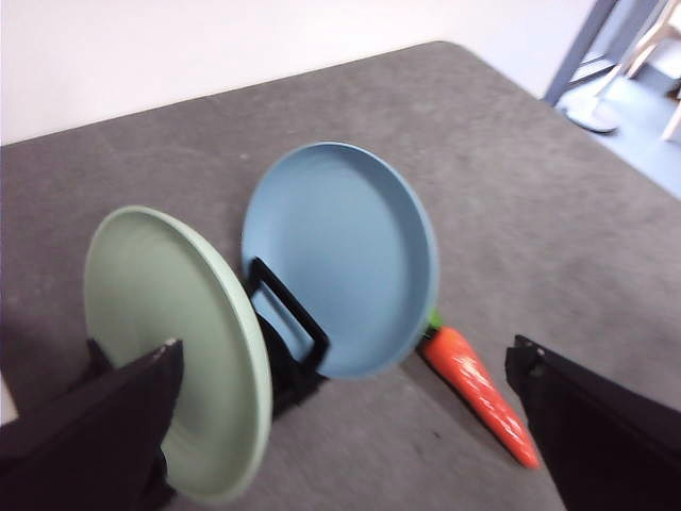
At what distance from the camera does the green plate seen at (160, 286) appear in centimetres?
32.7
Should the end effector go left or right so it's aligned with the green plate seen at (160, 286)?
left
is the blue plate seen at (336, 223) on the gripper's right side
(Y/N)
N.
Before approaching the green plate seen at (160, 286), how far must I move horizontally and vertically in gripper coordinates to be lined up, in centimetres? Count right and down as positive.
[-12.7, 6.2]
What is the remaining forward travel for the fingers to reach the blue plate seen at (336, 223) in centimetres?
29.8
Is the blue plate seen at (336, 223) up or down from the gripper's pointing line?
down
